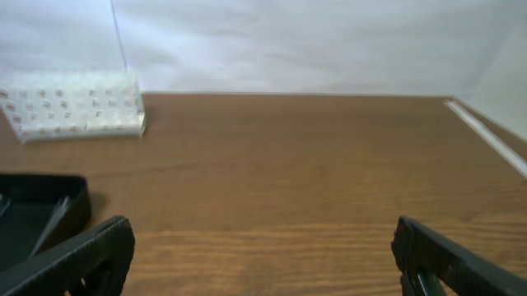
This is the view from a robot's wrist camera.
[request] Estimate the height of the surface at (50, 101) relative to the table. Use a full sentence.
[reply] Relative to the table, the height of the surface at (50, 101) is 6.3 centimeters.
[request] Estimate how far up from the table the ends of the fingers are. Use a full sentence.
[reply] The fingertips are 16.4 centimeters off the table.
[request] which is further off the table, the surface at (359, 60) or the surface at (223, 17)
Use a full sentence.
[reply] The one that's higher is the surface at (223, 17).
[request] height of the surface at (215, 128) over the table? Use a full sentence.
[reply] The surface at (215, 128) is 0.0 centimeters above the table.
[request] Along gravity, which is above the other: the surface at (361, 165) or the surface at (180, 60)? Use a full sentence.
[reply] Of the surface at (361, 165) and the surface at (180, 60), the surface at (180, 60) is higher.
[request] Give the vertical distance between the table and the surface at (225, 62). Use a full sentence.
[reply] Relative to the table, the height of the surface at (225, 62) is 6.9 centimeters.
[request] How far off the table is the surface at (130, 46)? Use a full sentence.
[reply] Relative to the table, the height of the surface at (130, 46) is 9.7 centimeters.
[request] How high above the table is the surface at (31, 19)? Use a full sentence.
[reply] The surface at (31, 19) is 13.9 centimeters above the table.
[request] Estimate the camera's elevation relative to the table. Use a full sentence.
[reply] The camera is 24.4 centimeters above the table.
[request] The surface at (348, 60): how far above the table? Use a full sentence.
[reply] Relative to the table, the height of the surface at (348, 60) is 8.2 centimeters.
